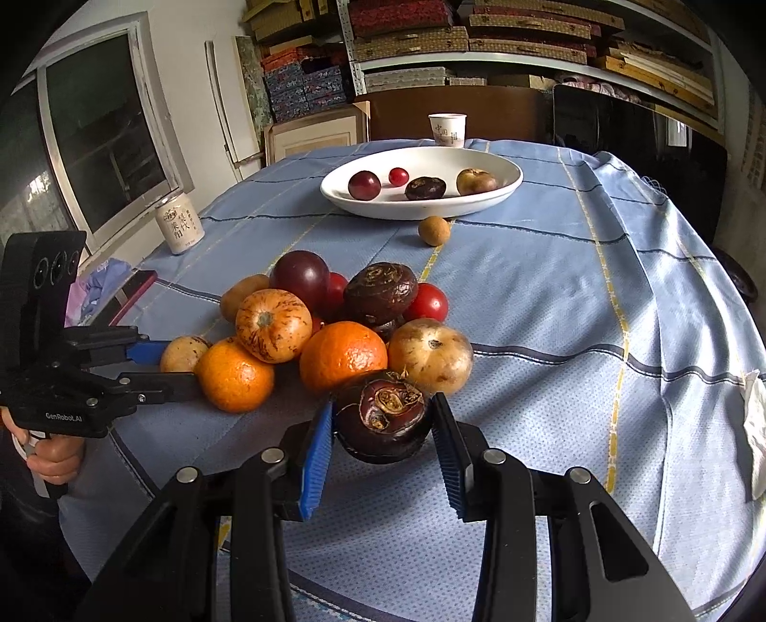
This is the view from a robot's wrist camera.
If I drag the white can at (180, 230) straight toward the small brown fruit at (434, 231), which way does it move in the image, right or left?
Right.
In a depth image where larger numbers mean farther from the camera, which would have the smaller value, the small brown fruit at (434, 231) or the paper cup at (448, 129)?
The small brown fruit.
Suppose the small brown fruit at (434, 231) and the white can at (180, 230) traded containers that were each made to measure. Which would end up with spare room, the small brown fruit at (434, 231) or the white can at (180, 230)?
The small brown fruit.
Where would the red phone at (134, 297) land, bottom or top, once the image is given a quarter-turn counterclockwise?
Bottom.
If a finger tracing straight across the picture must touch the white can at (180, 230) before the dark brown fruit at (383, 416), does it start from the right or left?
Left.
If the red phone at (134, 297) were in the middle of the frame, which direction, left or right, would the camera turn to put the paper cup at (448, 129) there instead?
Right.
